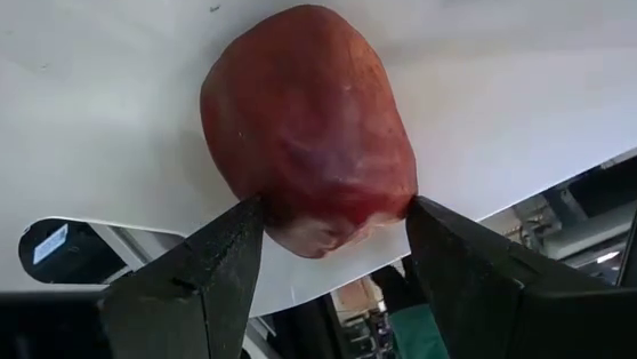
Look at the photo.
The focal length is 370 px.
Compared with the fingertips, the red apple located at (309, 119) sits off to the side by 0.011 meters to the left.
